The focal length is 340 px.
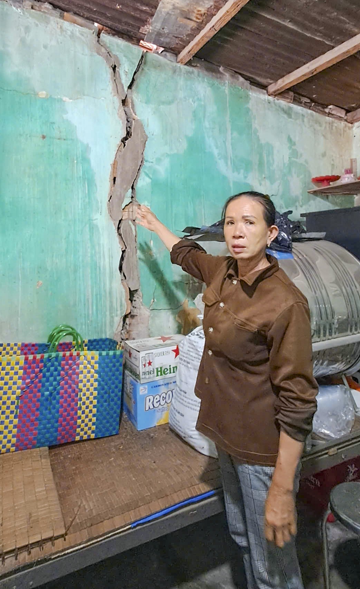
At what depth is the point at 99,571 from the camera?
1.87 meters

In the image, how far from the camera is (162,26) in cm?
187

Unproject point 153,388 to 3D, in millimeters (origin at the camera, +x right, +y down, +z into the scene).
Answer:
(-149, 495, 1876)

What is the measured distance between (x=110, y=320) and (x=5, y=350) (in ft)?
1.99

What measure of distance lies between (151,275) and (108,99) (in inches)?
45.3

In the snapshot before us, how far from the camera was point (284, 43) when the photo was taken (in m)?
2.06

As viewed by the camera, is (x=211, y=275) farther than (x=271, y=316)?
Yes

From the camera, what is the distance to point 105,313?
2.08 metres

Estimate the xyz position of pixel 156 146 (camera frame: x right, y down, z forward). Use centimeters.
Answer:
(-16, -100, 215)

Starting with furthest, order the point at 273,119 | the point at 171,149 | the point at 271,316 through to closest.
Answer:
the point at 273,119
the point at 171,149
the point at 271,316

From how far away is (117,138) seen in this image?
201 centimetres

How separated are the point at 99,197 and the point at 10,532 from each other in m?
1.59

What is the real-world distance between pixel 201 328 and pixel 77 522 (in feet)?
3.26

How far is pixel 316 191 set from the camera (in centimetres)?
297

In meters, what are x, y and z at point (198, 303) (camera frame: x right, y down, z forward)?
(0.11, 0.04, 2.09)

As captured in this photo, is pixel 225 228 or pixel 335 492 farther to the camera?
pixel 335 492

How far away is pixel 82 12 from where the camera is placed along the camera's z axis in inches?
70.4

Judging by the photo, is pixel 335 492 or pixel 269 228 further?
pixel 335 492

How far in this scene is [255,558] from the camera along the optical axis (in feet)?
4.34

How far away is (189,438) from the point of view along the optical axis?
5.58 feet

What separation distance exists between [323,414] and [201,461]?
0.76 meters

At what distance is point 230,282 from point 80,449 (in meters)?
1.10

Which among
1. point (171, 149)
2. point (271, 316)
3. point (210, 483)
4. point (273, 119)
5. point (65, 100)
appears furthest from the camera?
point (273, 119)
